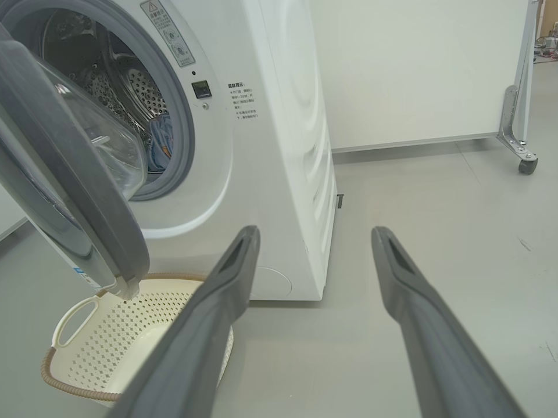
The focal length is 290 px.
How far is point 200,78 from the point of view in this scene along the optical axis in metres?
0.397

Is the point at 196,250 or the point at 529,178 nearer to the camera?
the point at 196,250

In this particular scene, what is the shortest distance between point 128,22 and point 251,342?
56.2cm

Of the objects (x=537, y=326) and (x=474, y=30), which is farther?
(x=474, y=30)

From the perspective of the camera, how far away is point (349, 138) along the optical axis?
1.066 m

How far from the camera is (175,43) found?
379mm

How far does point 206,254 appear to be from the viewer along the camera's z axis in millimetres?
572

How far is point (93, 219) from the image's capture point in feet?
0.842

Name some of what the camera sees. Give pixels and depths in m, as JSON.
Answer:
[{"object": "blue clothes", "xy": [160, 142], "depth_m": 0.589}]

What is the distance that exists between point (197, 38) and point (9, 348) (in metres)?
0.889

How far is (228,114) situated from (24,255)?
1.147 m

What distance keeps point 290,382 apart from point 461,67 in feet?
3.233

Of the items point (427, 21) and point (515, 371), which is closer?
point (515, 371)

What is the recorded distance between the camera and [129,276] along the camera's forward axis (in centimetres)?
31.3

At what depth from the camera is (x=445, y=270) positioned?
0.616 meters

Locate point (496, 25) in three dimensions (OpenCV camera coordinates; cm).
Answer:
(60.8, -51.7, 76.4)

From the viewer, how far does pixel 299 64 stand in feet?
1.782

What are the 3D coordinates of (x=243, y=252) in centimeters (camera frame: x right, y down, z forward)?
(-1.2, 1.5, 9.8)
